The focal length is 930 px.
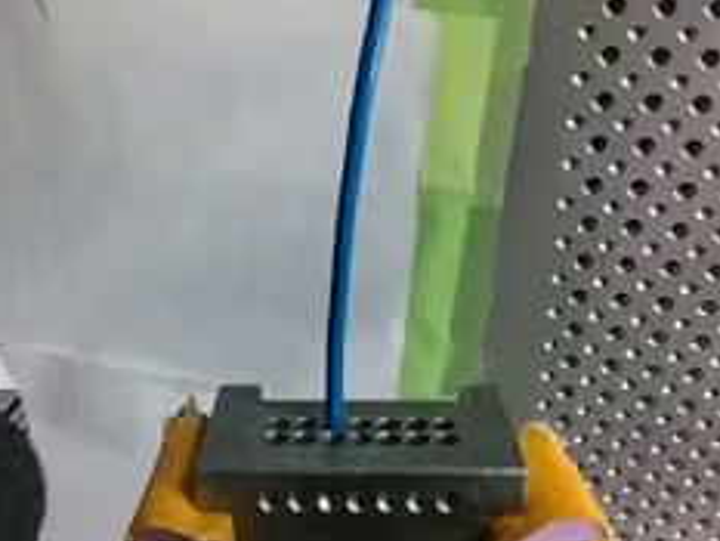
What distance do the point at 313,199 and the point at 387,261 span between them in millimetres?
49

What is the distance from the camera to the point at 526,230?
1.476ft

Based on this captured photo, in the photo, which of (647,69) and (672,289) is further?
(672,289)

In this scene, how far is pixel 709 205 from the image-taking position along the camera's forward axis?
0.424 m

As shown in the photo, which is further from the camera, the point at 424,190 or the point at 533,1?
the point at 424,190

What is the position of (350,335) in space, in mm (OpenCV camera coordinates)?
(-5, 36, 507)

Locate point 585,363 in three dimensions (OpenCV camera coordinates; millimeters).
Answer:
(116, 48, 480)

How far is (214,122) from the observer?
1.527 feet

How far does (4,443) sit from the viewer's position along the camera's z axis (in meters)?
0.629

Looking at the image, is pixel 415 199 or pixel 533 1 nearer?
pixel 533 1

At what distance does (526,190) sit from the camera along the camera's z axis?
1.442 feet

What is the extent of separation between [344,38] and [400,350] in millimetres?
171

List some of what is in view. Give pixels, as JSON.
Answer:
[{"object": "thin blue cable", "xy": [350, 202]}]

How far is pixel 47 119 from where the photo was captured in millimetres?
491

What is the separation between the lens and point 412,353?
1.646 feet

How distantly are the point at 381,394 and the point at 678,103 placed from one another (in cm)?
22.2

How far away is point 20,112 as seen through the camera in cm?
49.3
